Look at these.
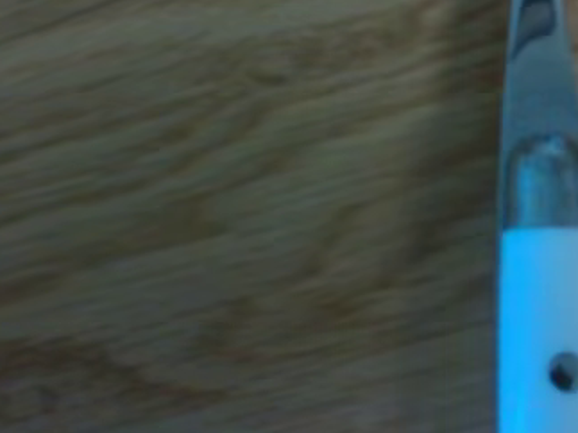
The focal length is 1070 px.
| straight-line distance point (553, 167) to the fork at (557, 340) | 0.025 metres. |
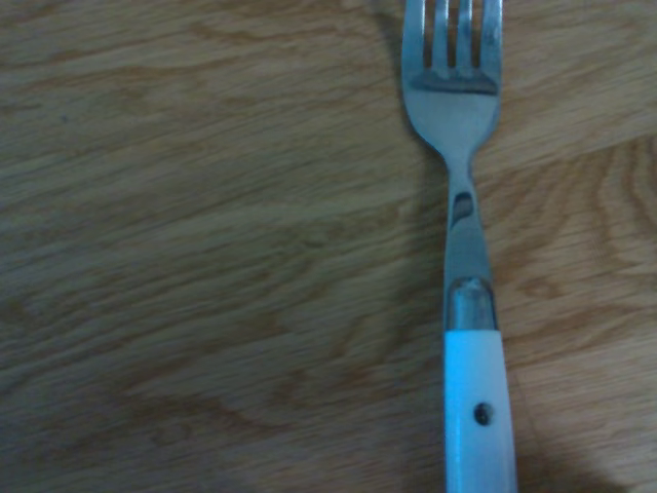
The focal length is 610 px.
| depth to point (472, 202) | 0.166 metres. |
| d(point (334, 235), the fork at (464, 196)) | 0.037 metres. |
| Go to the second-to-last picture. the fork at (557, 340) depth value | 0.146 metres. |
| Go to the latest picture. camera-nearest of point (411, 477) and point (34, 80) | Point (411, 477). |
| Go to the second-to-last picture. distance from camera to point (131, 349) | 0.161 metres. |
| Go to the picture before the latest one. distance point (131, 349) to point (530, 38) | 0.076 metres. |
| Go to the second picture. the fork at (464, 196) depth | 0.166 metres. |
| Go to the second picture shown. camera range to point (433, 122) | 0.174 metres. |
